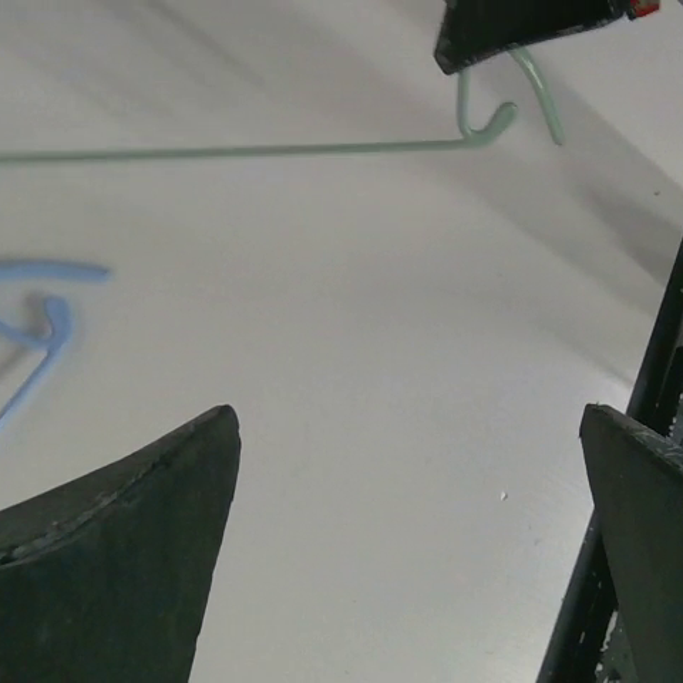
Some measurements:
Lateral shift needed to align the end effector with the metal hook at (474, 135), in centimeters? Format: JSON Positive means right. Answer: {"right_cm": 4.5}
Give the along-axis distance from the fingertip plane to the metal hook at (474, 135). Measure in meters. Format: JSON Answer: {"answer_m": 0.322}
